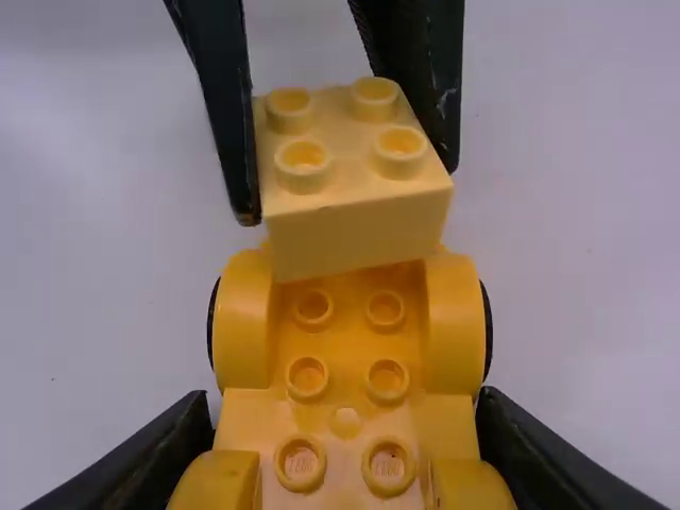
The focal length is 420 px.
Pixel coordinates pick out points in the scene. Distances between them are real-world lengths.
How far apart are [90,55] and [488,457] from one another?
0.255m

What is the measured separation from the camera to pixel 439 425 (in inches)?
3.14

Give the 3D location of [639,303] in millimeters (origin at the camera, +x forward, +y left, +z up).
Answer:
(120, -87, -13)

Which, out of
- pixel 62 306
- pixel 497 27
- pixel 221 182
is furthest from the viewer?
pixel 497 27

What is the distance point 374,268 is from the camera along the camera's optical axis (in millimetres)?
98

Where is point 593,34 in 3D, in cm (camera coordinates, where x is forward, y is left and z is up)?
(21.5, -13.2, 11.8)

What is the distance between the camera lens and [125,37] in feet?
0.745

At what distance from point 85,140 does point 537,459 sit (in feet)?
0.634

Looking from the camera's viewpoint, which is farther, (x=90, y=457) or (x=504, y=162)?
(x=504, y=162)

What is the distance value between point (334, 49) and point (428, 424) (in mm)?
193

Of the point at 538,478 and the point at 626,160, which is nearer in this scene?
the point at 538,478

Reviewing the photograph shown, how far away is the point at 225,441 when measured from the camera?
0.258ft

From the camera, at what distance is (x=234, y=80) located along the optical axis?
0.067 metres

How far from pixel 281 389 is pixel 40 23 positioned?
0.277m

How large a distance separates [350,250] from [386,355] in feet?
0.083

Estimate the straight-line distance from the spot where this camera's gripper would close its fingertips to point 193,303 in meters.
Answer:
0.058

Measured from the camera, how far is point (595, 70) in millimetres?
195

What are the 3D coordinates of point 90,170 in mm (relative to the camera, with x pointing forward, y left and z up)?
(162, 98, 35)

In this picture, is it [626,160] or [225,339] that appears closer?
[225,339]

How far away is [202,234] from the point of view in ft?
0.461

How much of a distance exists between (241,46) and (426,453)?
78 millimetres

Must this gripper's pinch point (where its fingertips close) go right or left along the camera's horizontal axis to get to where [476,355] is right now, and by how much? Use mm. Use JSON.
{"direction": "right", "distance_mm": 26}

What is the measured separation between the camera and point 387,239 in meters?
0.077

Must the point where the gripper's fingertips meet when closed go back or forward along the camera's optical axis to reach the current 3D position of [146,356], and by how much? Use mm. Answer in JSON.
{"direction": "forward", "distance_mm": 20}

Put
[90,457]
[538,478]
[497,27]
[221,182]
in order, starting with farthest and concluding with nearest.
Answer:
1. [497,27]
2. [221,182]
3. [90,457]
4. [538,478]

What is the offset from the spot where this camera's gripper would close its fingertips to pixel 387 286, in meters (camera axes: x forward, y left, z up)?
(0.001, -0.010, 0.029)

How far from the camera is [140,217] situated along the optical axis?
5.74 inches
